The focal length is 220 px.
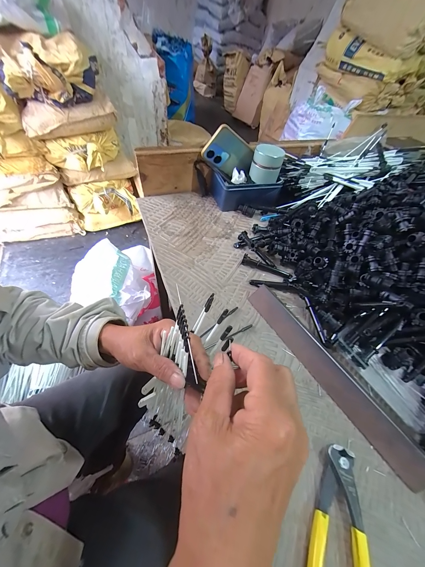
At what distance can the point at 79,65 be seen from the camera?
1.047m

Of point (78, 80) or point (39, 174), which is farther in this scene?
point (39, 174)

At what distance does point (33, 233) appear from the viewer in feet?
4.951

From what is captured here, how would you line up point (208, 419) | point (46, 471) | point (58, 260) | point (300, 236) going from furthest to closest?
point (58, 260)
point (300, 236)
point (46, 471)
point (208, 419)

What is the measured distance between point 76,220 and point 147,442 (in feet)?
4.694

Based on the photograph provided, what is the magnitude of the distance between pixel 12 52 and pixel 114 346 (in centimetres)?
149.3

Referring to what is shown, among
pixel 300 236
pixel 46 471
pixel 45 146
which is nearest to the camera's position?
pixel 46 471

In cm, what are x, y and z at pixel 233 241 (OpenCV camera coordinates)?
(4.3, -8.5, 45.3)

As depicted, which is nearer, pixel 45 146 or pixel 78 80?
pixel 78 80

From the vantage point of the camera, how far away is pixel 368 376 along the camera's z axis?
12.11 inches

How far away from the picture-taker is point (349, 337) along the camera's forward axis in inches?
12.54

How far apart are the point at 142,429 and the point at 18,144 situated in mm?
1512

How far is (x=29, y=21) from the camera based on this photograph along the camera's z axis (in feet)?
3.458

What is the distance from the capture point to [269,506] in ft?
0.339

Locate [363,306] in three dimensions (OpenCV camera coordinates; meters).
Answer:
(0.229, 0.035, 0.337)

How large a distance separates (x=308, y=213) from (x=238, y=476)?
48.4 cm

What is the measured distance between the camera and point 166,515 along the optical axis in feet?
1.085

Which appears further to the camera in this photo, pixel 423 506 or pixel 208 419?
pixel 423 506

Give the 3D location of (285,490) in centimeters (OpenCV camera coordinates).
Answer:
(3.5, 10.1, 10.8)

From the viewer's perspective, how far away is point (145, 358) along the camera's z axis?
0.226 m

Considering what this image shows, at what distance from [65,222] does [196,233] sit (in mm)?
1467

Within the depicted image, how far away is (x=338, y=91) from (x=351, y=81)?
23.0 centimetres

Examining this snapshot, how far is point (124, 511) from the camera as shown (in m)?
0.343
